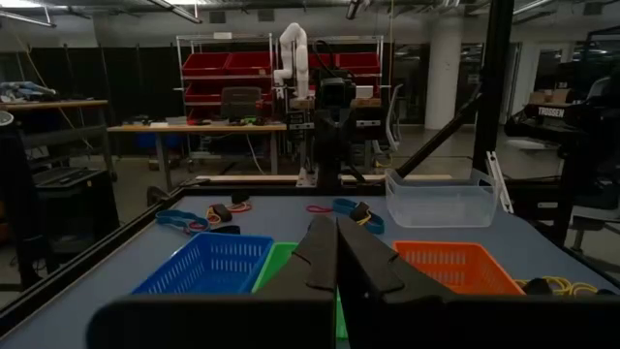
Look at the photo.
Seen from the camera, the green basket at (276, 255) lies at a depth of 0.403 metres.
The gripper-frame move from the fingertips to the orange basket at (457, 263) is 0.172 metres to the right, 0.180 metres down and 0.236 metres forward.
The axial distance from the jaws to the blue basket at (214, 267) is 0.279 metres.
